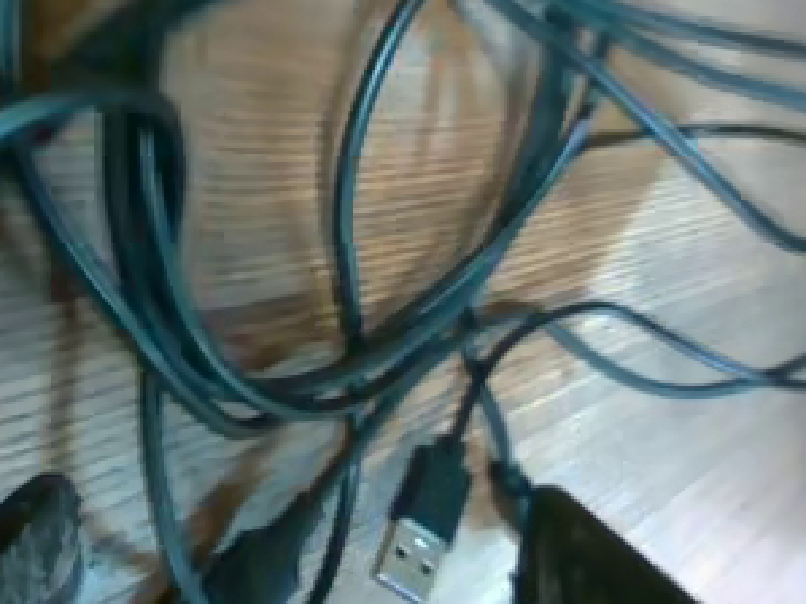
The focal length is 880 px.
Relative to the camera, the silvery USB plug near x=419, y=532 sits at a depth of 186 mm.
